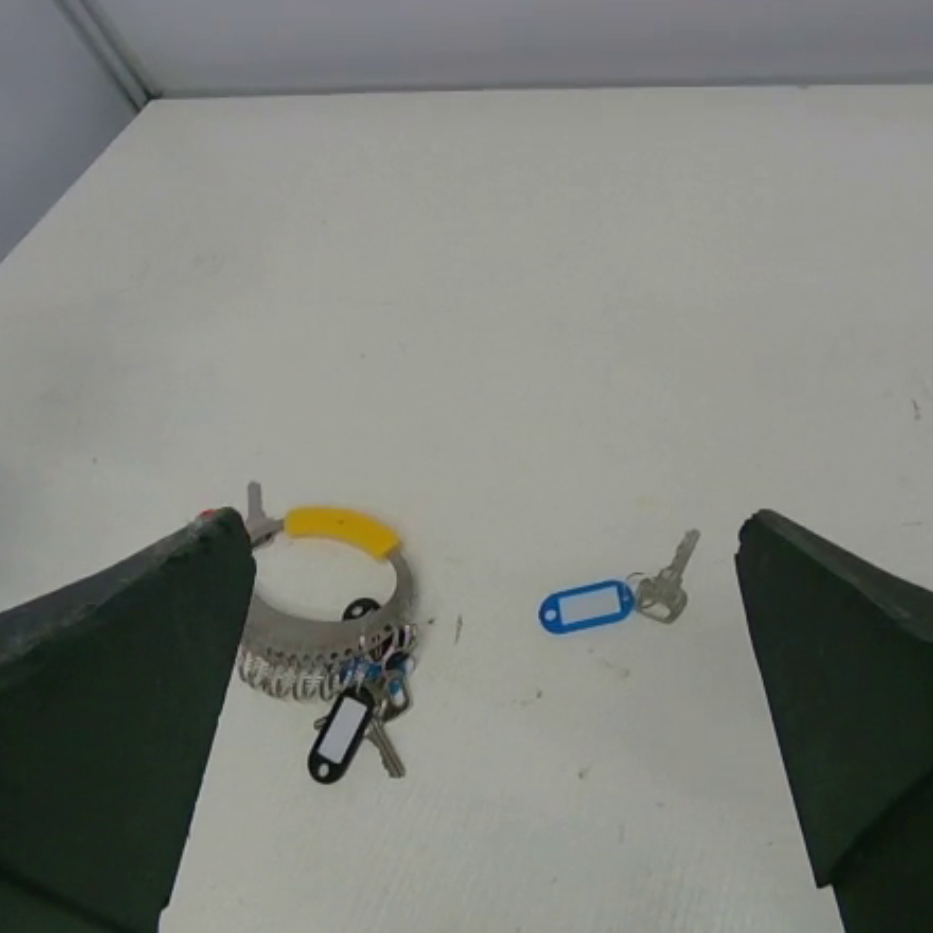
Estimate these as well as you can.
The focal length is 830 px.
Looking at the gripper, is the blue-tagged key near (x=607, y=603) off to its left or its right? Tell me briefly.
Looks like right.
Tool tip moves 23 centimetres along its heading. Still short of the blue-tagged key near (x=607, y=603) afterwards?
No
